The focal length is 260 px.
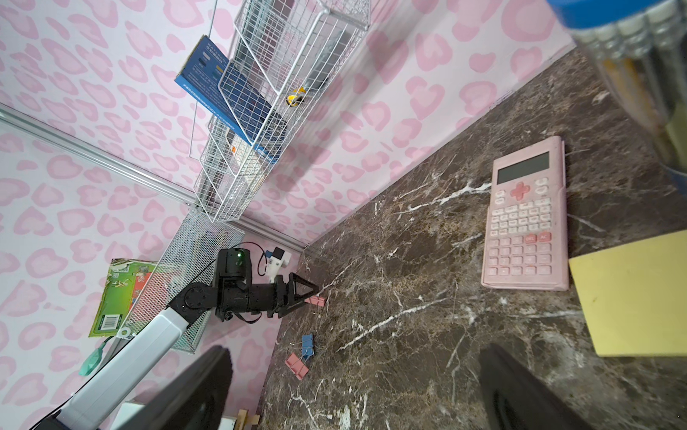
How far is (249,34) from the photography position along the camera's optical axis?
0.406m

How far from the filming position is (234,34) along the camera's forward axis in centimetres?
45.6

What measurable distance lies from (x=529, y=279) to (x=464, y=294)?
3.42 inches

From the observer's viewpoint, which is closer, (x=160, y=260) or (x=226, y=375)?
(x=226, y=375)

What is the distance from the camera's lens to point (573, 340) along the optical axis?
217 millimetres

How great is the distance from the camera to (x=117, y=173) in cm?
81.7

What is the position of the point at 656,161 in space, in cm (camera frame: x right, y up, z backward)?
(26.9, 4.3, -21.4)

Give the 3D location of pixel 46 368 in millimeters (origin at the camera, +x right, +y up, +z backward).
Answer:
(-694, -334, -627)

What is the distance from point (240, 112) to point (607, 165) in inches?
18.42

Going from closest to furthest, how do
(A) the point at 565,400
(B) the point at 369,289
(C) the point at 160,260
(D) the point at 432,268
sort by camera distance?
(A) the point at 565,400, (D) the point at 432,268, (B) the point at 369,289, (C) the point at 160,260

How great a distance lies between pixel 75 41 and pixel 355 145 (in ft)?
1.961

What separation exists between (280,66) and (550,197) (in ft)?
1.457

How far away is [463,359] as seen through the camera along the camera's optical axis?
29.4cm

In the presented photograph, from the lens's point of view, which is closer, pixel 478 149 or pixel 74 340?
pixel 478 149

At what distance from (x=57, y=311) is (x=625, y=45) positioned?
1.041m

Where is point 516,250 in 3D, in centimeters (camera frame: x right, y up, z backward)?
(18.5, -3.6, -27.2)

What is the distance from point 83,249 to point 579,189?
41.90 inches

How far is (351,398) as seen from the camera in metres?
0.431

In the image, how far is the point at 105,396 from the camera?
1.309 ft

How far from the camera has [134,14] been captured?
46.8 cm

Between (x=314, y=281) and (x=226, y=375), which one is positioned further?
(x=314, y=281)

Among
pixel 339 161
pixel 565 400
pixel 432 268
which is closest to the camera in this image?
pixel 565 400

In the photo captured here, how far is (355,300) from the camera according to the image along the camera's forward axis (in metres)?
0.538
